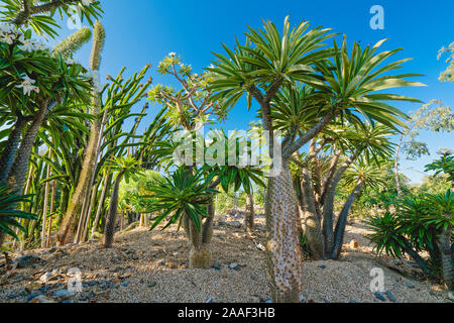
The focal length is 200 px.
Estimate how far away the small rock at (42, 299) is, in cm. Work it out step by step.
Opposite edges: (29, 301), (55, 301)
Physical span ~ 24.3 cm
Apparent span = 55 - 29 = 26 px
Distance from the camera = focal length * physical span / apparent span = 200 * 24.3 / 26 = 186.9 cm
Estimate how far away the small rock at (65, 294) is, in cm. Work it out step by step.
Opposite edges: (55, 295), (73, 294)
Physical span ~ 17.7 cm
Apparent span = sqrt((73 - 55)**2 + (295 - 294)**2) = 18 px
Distance from the camera = focal length * physical span / apparent span = 200 * 17.7 / 18 = 196.7 cm
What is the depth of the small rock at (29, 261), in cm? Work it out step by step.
Opposite edges: (14, 264), (40, 257)
Physical span ~ 38.3 cm
Apparent span = sqrt((40 - 14)**2 + (264 - 257)**2) = 27 px
Distance from the camera = focal length * physical span / apparent span = 200 * 38.3 / 27 = 283.7 cm
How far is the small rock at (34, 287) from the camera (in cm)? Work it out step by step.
Opposite edges: (25, 287), (43, 285)
Physical span ~ 18.7 cm
Apparent span = sqrt((43 - 25)**2 + (287 - 285)**2) = 18 px
Distance from the camera = focal length * physical span / apparent span = 200 * 18.7 / 18 = 207.8 cm
